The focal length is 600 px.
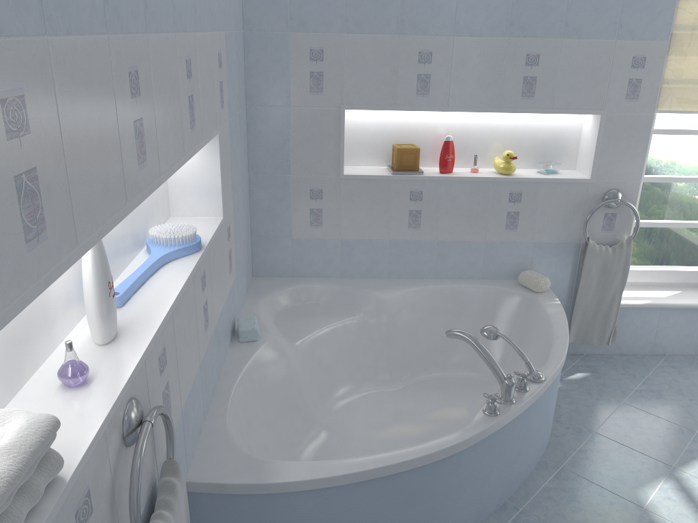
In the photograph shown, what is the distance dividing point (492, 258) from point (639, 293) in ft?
3.01

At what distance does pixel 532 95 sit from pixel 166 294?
207 cm

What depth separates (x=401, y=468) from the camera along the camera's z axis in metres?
1.87

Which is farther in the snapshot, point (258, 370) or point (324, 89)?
point (324, 89)

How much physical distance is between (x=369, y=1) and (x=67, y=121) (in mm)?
2094

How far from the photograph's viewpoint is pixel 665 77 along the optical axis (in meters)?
3.05

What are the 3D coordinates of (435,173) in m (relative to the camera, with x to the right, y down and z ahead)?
(0.44, -0.44, 3.07)

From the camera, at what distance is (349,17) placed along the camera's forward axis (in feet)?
9.03

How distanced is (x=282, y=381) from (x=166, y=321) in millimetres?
1066

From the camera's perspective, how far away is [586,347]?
11.2 feet

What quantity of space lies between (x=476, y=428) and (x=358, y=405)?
927 mm

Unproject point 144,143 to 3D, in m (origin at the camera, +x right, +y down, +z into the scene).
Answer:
(-0.45, -0.26, 1.34)

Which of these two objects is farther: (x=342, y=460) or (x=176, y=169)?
(x=342, y=460)

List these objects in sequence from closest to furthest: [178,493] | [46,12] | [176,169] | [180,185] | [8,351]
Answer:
[46,12]
[8,351]
[178,493]
[176,169]
[180,185]

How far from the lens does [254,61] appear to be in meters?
2.81

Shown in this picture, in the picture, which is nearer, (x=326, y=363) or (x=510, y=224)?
(x=326, y=363)

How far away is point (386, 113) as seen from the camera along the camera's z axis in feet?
10.2

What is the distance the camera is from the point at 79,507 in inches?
39.9

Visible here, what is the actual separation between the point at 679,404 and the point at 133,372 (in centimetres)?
272

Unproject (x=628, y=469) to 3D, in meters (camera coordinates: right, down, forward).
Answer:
(1.16, 0.87, 2.51)

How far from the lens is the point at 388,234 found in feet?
10.3

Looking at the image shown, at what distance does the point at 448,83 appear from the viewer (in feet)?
9.40

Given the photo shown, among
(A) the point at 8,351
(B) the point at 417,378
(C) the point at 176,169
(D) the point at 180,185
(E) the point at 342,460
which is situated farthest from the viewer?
(B) the point at 417,378
